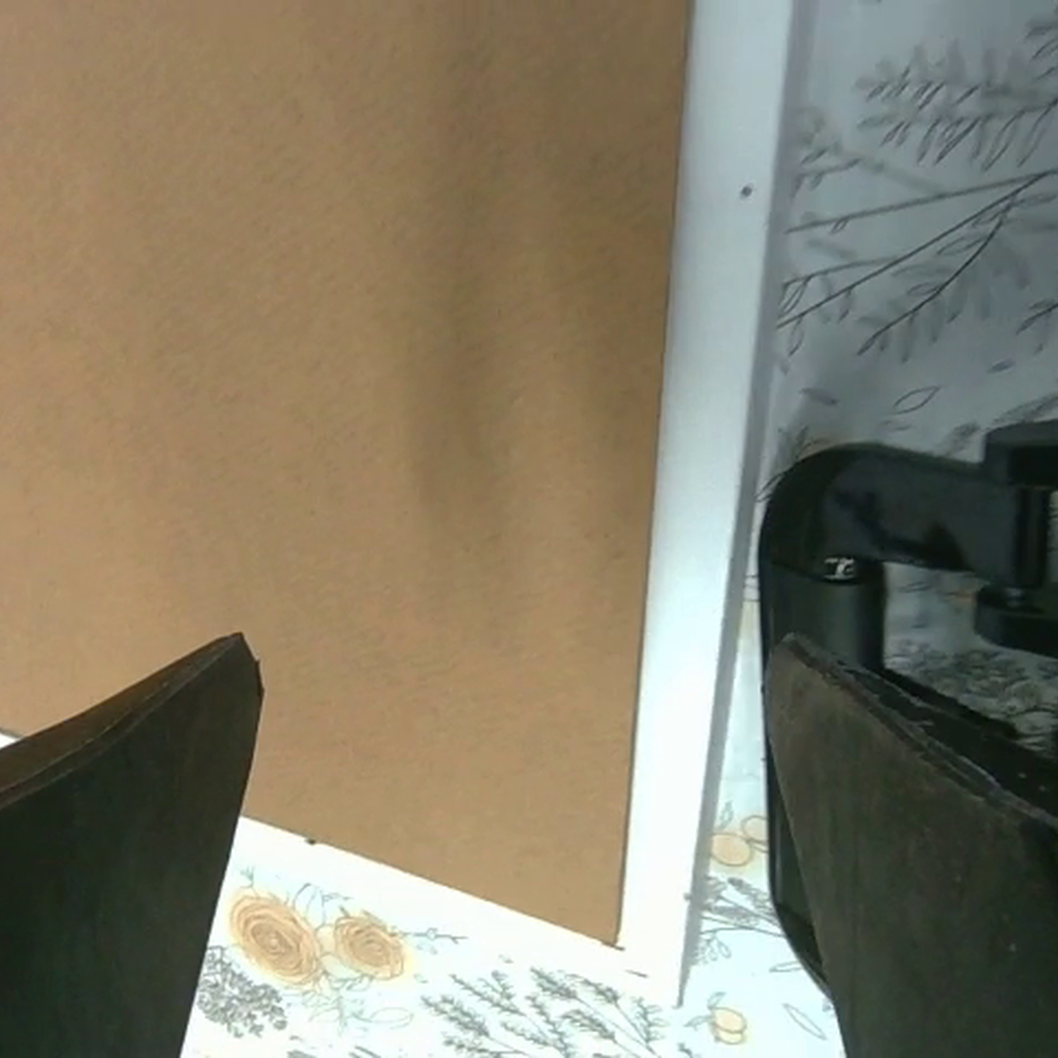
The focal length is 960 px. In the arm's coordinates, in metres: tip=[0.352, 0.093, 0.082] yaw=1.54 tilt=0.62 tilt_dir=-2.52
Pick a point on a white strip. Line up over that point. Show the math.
White strip: at (708, 490)
Where the gripper would land: (617, 536)
Gap right in the image ~ 0.019 m
Gap up in the image ~ 0.014 m
Image right, in the arm's axes = (cos(yaw), sin(yaw)) = (cos(1.54), sin(1.54)) = (0.031, 1.000)
Image up, in the arm's axes = (-sin(yaw), cos(yaw)) = (-1.000, 0.031)
Move = gap right * image right + gap up * image up = 0.019 * (0.031, 1.000) + 0.014 * (-1.000, 0.031) = (-0.013, 0.019) m
Goal = tip + move = (0.352, 0.093) + (-0.013, 0.019) = (0.339, 0.112) m
Length of the move = sqrt((-0.013)**2 + 0.019**2) = 0.023 m
Lined up before the move (within 0.02 m)? 0.023 >= 0.02, so no
